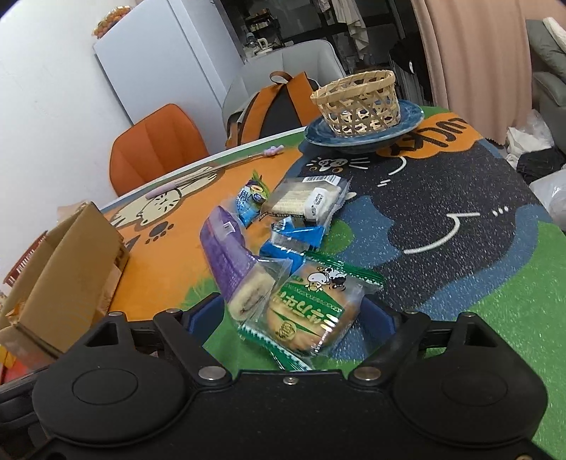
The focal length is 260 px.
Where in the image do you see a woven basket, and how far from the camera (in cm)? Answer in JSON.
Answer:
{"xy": [357, 103], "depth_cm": 25.5}

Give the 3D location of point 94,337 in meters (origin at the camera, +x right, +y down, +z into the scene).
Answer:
(-0.067, 0.035, 0.067)

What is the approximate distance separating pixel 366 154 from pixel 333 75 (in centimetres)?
46.6

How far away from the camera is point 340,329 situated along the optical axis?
5.43 inches

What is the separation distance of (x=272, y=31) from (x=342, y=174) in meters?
2.91

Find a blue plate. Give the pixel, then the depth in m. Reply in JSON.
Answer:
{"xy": [406, 120], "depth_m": 0.268}

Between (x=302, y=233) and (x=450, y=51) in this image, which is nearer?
(x=302, y=233)

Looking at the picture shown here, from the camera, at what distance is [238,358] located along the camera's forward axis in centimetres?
15.9

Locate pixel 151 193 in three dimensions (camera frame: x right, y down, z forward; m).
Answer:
(-0.277, -0.080, 0.475)

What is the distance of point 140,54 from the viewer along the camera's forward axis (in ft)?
2.68

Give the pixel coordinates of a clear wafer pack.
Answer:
(304,202)

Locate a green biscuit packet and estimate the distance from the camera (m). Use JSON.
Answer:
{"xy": [311, 311], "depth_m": 0.143}

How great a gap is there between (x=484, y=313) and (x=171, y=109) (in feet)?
3.86

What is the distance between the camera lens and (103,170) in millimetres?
917

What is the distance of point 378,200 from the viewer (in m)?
0.23

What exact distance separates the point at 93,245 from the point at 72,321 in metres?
0.10

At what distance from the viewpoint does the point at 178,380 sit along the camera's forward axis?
0.05 metres

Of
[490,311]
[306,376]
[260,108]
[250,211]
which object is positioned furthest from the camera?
[260,108]

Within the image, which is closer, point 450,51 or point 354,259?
point 354,259

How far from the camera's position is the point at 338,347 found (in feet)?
0.47

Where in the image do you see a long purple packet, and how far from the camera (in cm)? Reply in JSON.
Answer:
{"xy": [230, 262], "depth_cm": 18.6}

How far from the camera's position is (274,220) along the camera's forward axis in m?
0.24

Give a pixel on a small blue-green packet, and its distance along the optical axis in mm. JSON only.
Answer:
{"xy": [251, 198], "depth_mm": 265}
